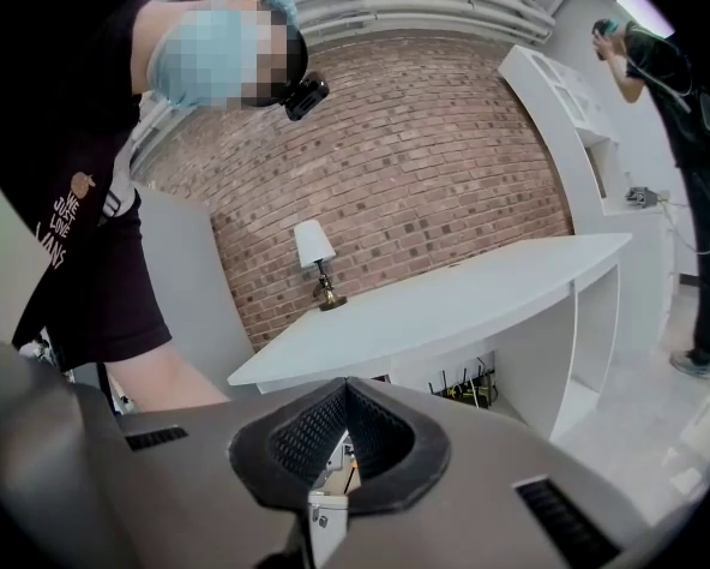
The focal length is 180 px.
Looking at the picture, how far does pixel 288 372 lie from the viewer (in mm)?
309

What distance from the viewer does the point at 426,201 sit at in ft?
2.733

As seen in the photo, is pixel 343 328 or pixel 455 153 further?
pixel 455 153

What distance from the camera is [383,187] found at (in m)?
0.834

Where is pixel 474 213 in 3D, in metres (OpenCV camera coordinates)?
(0.635, -0.377, 0.827)

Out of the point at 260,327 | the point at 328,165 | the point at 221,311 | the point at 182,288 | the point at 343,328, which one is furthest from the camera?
the point at 260,327

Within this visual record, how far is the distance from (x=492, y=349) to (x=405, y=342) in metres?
0.935

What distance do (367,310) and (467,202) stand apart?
2.605ft

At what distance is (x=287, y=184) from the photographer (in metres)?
0.848

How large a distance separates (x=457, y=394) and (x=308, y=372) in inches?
40.75

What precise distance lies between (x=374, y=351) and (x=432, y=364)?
30.52 inches

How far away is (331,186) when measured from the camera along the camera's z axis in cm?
84.3

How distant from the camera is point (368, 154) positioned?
0.813 metres

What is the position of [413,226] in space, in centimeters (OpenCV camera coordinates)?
(29.0, -28.8, 85.2)

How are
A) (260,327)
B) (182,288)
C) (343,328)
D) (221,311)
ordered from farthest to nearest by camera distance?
1. (260,327)
2. (221,311)
3. (182,288)
4. (343,328)

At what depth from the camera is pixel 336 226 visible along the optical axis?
868 mm

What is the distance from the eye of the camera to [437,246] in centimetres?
85.9

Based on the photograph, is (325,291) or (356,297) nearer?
(325,291)

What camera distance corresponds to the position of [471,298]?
37.3 cm

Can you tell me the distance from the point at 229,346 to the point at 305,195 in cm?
85.5

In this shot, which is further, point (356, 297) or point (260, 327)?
point (260, 327)

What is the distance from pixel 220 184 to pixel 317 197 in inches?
26.04

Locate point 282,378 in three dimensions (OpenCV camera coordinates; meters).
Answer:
(-0.139, 0.183, 0.307)
